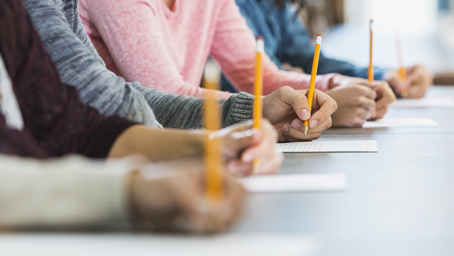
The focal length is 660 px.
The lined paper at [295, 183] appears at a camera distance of 965 mm.
